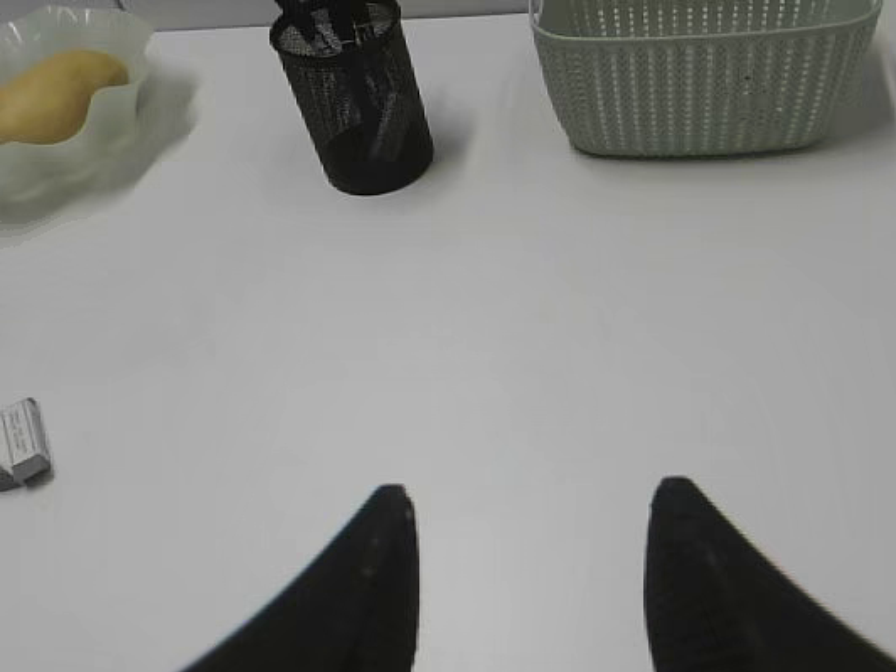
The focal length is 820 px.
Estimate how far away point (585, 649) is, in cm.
33.4
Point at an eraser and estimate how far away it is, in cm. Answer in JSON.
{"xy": [19, 440], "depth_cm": 43.0}
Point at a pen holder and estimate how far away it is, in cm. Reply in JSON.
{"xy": [354, 101], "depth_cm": 48.5}
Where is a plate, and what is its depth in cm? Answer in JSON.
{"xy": [83, 169], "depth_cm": 58.3}
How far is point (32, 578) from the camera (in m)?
0.390
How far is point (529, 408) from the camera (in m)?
0.411
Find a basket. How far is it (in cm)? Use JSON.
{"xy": [709, 76], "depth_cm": 45.7}
